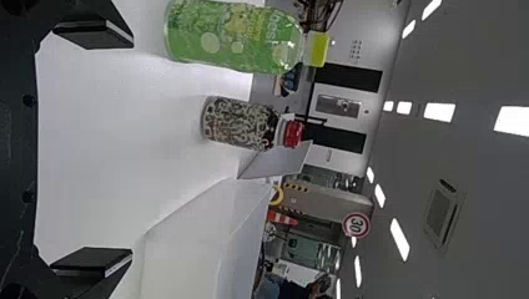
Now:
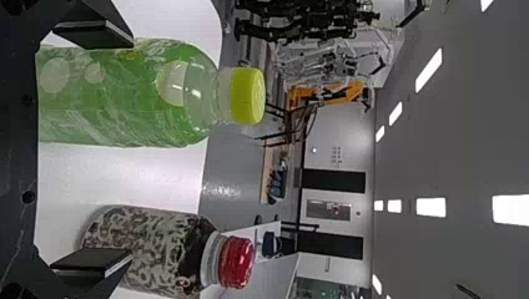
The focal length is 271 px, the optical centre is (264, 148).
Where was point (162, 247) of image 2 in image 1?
[254, 123]
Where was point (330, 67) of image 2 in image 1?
out of view
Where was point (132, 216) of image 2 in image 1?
[232, 104]
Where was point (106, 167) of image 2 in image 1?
[210, 71]
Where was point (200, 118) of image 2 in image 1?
[295, 57]
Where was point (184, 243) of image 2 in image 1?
[267, 122]
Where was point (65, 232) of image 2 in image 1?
[196, 111]
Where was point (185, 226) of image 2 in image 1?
[265, 112]
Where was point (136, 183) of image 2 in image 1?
[222, 82]
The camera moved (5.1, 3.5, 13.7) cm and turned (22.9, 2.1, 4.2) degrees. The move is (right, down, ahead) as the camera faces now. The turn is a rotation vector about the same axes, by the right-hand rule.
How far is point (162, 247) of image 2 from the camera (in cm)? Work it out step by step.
In image 1: (254, 123)
Lens distortion: small
Without the rotation = (254, 123) rotated by (-22.9, -2.1, -4.2) degrees = (245, 235)
Disparity in x = 245 - 162 = 83 px
Pixels from centre = 245 - 264 = -19 px
Depth = (focal length * move right - pixels from centre * move ahead) / disparity = (271 * 5.1 - (-19) * 13.7) / 83 = (1382.1 - (-260.3)) / 83 = 1642.4 / 83 = 19.8 cm
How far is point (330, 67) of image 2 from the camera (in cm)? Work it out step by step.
In image 1: out of view, so can't triangulate
Estimated depth: about 358.3 cm
